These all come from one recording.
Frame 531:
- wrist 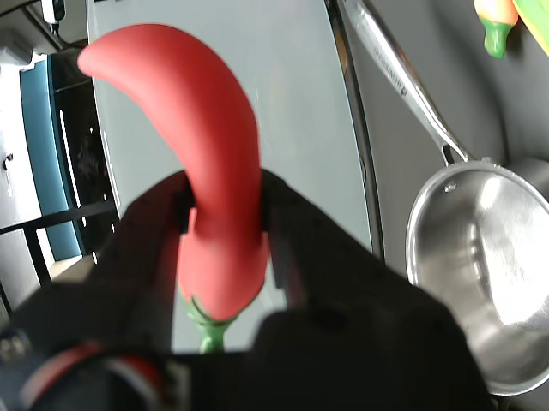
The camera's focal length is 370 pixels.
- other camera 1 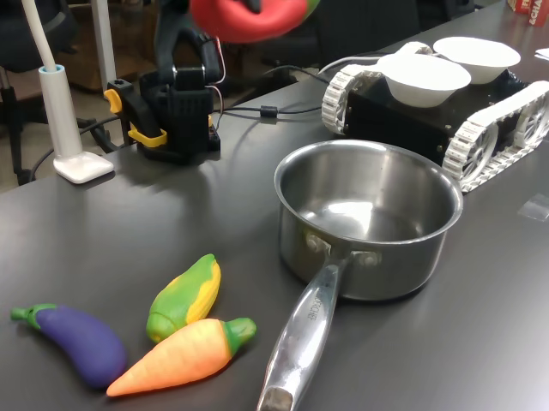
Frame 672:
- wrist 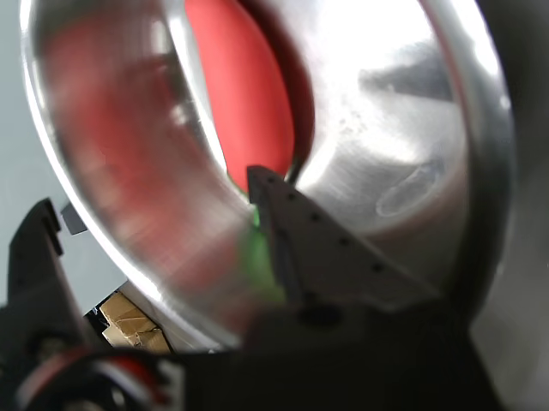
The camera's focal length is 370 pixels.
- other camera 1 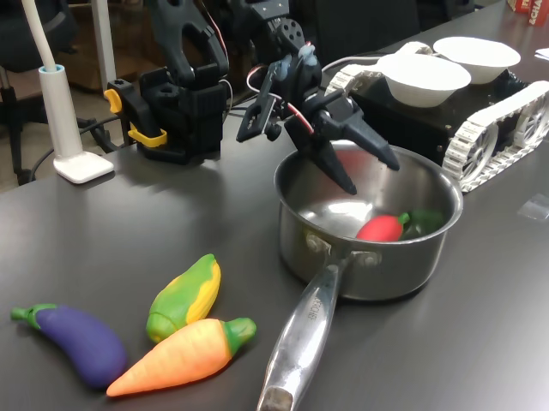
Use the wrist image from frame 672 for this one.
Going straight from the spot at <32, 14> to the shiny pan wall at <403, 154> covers 7.5 inches.
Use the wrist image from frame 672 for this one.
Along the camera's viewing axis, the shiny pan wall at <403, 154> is 6.3 inches out.
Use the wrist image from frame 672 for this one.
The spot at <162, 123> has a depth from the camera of 8.6 inches.
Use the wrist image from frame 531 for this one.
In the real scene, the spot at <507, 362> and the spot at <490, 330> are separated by 2.4 inches, point to point.
